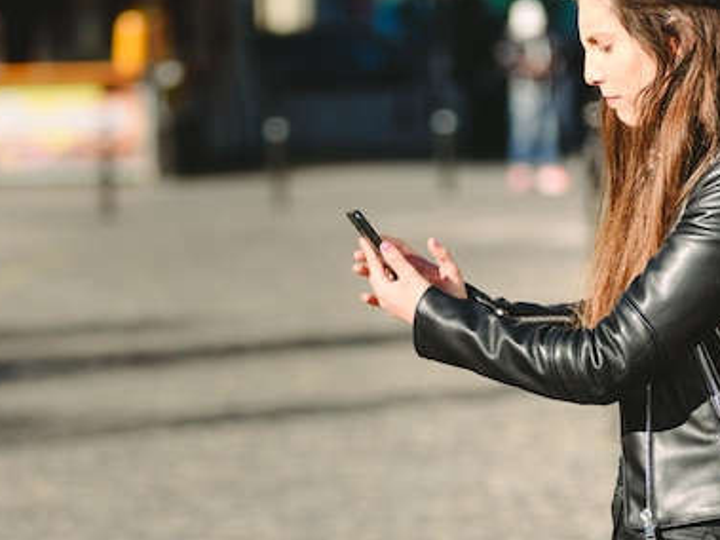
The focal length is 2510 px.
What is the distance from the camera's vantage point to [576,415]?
10936 millimetres

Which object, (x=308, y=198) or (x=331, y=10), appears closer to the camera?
(x=308, y=198)

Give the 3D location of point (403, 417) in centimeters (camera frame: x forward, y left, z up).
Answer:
(1084, -19, -64)

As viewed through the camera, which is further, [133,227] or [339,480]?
[133,227]

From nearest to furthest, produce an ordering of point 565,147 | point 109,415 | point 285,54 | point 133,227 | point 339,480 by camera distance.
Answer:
point 339,480 → point 109,415 → point 133,227 → point 565,147 → point 285,54

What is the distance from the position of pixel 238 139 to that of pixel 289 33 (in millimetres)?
4431

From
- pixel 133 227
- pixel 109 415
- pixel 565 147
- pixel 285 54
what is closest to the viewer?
pixel 109 415

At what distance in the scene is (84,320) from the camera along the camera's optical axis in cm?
1525

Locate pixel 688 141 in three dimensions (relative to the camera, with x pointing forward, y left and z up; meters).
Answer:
(3.47, -0.46, 0.18)

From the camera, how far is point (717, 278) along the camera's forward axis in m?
3.36

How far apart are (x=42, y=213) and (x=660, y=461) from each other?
76.7 feet

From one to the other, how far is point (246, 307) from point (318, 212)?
30.8ft

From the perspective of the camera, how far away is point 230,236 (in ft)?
71.8

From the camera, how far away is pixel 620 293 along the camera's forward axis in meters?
3.56

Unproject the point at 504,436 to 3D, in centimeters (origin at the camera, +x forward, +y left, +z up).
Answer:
(1028, -59, -68)

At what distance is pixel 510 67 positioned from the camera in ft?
97.1

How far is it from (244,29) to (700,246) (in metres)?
39.1

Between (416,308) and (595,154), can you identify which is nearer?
(416,308)

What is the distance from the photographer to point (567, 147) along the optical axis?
117 ft

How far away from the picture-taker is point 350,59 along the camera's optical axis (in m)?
43.2

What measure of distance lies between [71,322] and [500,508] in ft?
22.8

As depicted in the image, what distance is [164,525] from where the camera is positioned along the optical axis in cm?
840

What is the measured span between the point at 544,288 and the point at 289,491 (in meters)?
7.31
